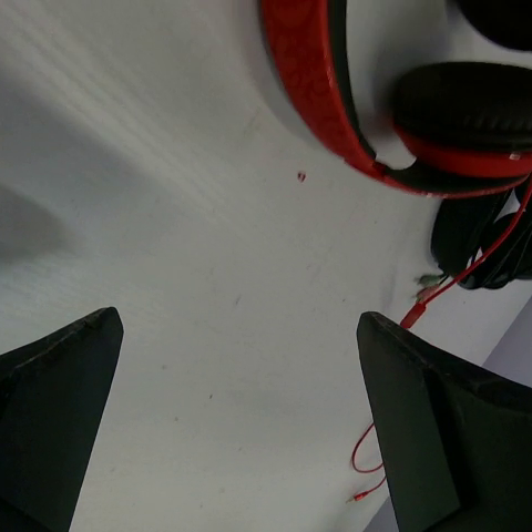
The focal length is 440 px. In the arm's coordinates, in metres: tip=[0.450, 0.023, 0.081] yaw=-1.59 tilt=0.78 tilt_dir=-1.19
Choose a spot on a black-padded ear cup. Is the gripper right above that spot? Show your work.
Black-padded ear cup: pixel (474, 105)
Spot straight below the gripper: (148, 251)
Gap right in the image ≈ 0.132 m
Gap up in the image ≈ 0.051 m
Image right, in the arm's axes = (cos(yaw), sin(yaw)) = (cos(-1.59), sin(-1.59)) = (-0.019, -1.000)
Image up, in the arm's axes = (-sin(yaw), cos(yaw)) = (1.000, -0.019)
Move = gap right × image right + gap up × image up = 0.132 × (-0.019, -1.000) + 0.051 × (1.000, -0.019) = (0.048, -0.133) m
Target = tip + move = (0.450, 0.023) + (0.048, -0.133) = (0.498, -0.110) m
Length of the move = √(0.048² + (-0.133)²) = 0.141 m
Lined up (within 0.02 m)? 0.141 ≥ 0.02, so no
